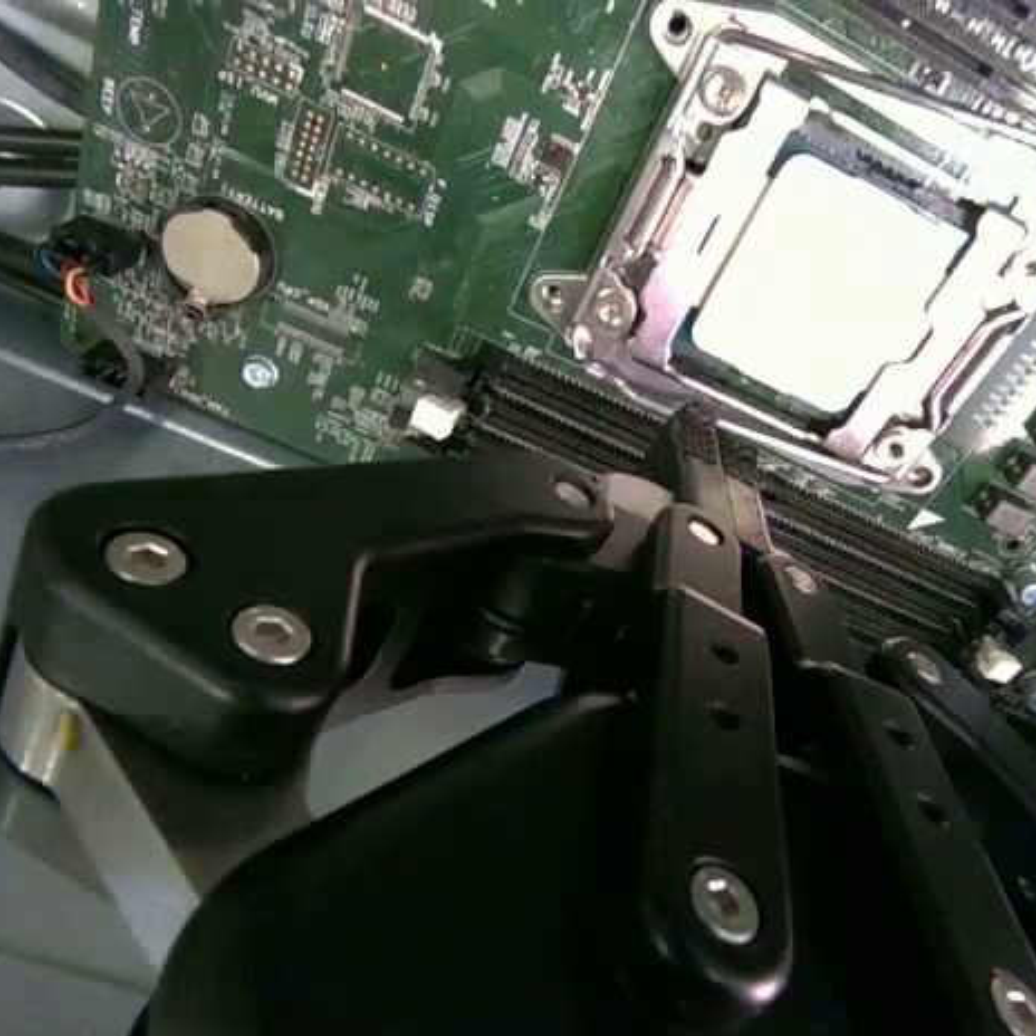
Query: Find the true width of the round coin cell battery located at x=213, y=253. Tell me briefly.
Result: 2.3 centimeters
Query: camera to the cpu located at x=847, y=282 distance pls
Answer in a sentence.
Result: It's 17.4 centimeters away.
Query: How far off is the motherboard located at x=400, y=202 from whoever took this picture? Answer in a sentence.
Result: The depth is 17.8 centimeters.
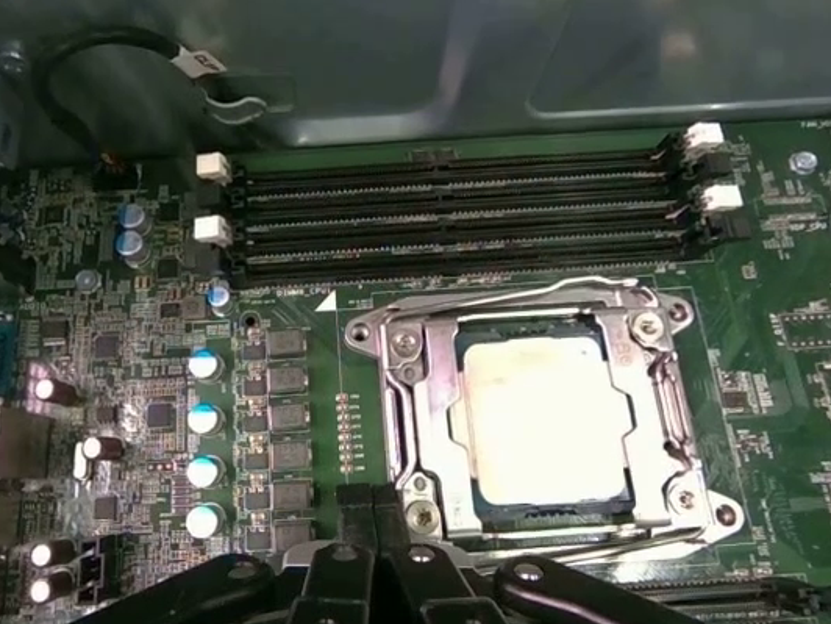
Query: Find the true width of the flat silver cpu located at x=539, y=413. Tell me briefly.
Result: 4.4 centimeters
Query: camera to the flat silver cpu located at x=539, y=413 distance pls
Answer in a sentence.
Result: It's 16.6 centimeters away.
